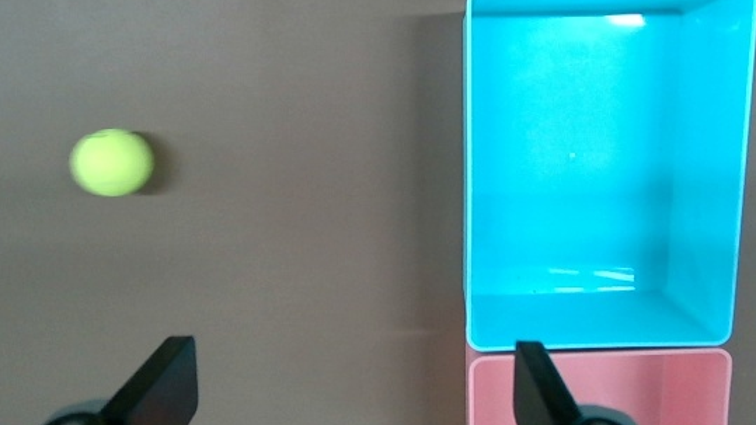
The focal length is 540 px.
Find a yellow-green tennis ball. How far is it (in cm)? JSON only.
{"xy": [110, 163], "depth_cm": 51.7}
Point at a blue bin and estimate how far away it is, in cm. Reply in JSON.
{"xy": [609, 90], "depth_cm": 54.9}
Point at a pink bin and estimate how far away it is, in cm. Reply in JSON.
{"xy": [675, 392], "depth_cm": 56.8}
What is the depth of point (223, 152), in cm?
56.1
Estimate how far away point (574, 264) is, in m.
0.57
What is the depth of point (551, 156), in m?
0.56
